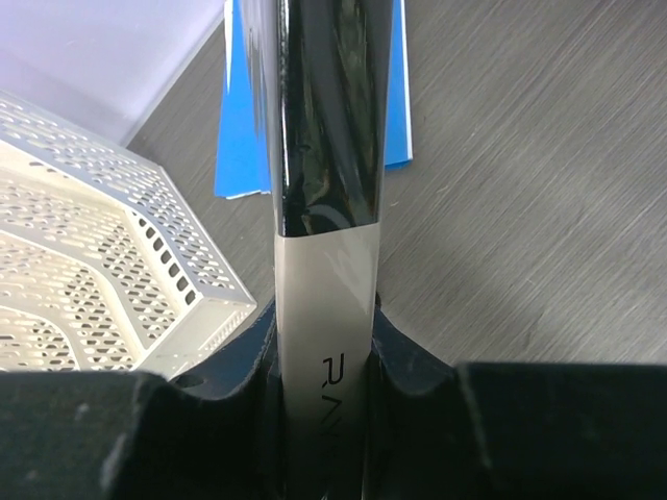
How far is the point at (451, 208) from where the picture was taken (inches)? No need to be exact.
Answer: 15 inches
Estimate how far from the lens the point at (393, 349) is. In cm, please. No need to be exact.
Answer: 9 centimetres
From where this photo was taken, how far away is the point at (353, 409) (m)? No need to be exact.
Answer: 0.09 metres
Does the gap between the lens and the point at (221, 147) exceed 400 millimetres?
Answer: yes
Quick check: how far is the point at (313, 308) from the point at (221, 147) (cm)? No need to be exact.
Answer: 47 centimetres
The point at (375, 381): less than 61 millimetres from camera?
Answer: no
